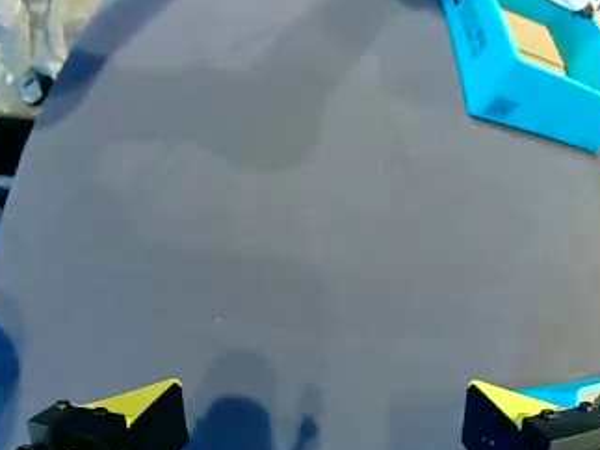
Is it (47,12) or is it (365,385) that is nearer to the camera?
(365,385)

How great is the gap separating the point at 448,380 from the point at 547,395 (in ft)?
0.392

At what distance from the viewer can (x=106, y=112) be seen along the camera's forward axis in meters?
0.478

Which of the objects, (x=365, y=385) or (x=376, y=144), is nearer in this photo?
(x=365, y=385)

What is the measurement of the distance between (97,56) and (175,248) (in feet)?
1.152

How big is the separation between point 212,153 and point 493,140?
0.415 metres

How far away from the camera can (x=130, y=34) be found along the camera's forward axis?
1.757 feet

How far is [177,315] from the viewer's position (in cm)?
39.8

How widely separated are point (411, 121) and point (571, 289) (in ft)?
1.134

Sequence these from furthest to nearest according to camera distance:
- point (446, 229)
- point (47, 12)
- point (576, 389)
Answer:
1. point (47, 12)
2. point (446, 229)
3. point (576, 389)

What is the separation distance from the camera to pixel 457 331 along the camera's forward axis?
1.407 feet

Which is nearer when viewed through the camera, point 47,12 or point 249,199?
point 249,199

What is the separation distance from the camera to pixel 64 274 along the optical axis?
15.53 inches

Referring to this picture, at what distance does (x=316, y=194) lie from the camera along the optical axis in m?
0.470

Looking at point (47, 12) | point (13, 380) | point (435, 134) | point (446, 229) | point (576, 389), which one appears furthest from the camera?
point (47, 12)

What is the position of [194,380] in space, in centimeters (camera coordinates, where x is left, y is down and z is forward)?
(11.2, 16.0, 37.5)

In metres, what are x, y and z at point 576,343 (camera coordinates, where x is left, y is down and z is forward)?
(-0.397, 0.167, 0.442)

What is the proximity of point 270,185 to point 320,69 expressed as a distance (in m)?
0.208

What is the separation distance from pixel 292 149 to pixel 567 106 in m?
0.433

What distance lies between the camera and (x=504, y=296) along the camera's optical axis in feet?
1.486

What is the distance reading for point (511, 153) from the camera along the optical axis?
542 mm

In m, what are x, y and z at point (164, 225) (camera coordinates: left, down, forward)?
(0.156, 0.000, 0.432)

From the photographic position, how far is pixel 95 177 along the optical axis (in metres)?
0.442
